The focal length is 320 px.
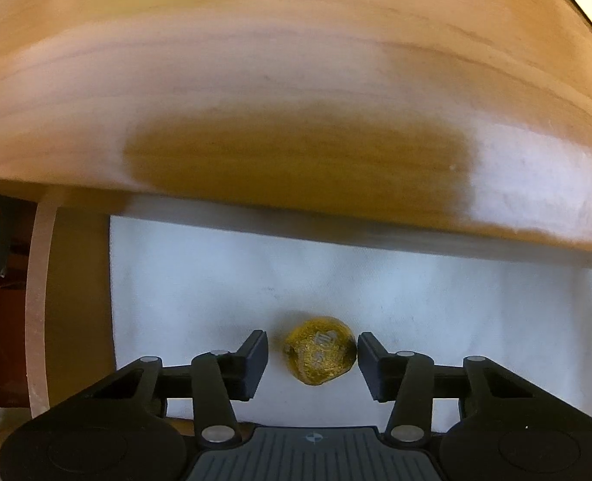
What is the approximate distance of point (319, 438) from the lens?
57 millimetres

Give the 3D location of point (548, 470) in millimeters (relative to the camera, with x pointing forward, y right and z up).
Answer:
(34, 47, -42)

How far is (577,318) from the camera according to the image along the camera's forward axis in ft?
0.45

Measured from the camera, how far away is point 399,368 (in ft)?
0.31

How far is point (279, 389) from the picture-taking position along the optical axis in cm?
14.7

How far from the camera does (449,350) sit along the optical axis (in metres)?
0.14

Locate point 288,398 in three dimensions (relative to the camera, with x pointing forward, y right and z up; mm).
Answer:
(146, -5, -78)

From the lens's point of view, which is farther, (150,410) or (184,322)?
(184,322)

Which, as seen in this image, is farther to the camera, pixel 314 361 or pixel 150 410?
pixel 314 361

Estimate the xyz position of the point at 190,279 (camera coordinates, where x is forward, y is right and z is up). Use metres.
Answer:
(0.150, -0.051, -0.018)

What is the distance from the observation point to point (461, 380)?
0.08 m

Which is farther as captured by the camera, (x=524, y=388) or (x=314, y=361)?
(x=314, y=361)

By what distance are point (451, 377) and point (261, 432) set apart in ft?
0.20

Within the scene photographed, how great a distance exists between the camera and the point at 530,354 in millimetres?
139

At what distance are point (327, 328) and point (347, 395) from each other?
4.4 centimetres

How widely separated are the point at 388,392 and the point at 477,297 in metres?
0.08

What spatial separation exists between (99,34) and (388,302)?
159 mm

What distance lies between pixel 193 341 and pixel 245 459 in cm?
10.5

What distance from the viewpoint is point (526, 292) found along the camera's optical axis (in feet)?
0.47

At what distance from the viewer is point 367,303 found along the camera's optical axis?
14.6cm
